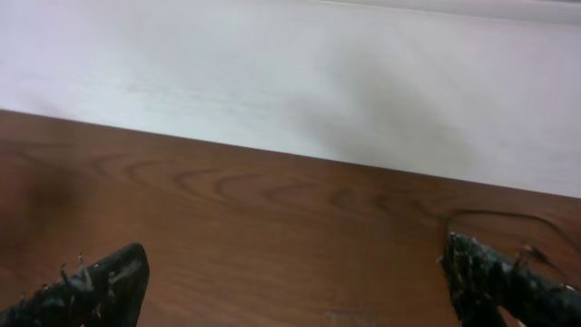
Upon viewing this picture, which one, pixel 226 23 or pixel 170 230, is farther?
pixel 170 230

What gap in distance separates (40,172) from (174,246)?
367 millimetres

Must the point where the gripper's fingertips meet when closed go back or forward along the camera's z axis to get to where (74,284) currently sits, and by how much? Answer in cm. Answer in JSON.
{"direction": "back", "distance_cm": 2.8}

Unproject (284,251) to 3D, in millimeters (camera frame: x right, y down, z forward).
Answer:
(-6, 166, 551)

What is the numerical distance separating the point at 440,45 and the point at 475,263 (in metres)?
0.390

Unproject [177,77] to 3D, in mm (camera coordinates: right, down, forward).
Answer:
(-197, -151, 525)

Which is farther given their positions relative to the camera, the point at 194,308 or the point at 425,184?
the point at 425,184

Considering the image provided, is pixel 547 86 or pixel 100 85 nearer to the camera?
pixel 547 86

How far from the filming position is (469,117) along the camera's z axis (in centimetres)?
48.2

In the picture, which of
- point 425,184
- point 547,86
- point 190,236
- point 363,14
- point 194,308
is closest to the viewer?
point 363,14

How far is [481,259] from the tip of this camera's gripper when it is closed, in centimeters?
5.5

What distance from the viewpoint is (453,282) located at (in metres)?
0.090

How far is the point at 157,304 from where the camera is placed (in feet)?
1.648

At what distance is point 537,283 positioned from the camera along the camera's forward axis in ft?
0.206

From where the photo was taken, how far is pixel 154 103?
0.598 m

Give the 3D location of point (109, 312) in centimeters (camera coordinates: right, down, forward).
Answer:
(-5.0, 4.3, 8.2)

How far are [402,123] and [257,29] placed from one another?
29.3 centimetres

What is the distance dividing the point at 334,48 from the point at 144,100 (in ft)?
1.311

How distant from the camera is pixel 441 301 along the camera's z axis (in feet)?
1.660

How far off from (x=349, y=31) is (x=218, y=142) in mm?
391

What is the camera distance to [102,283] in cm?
7.3

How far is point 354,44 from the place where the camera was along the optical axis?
408 millimetres

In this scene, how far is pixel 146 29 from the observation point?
451mm

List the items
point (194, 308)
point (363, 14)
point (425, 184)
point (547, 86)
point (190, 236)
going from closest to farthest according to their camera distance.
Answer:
point (363, 14) → point (547, 86) → point (194, 308) → point (190, 236) → point (425, 184)

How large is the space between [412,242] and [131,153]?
2.055 ft

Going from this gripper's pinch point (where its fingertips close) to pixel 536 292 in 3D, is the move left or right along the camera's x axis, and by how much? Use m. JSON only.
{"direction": "right", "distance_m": 0.052}

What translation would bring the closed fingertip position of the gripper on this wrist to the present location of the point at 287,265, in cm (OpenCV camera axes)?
(-0.1, 15.4, 44.2)
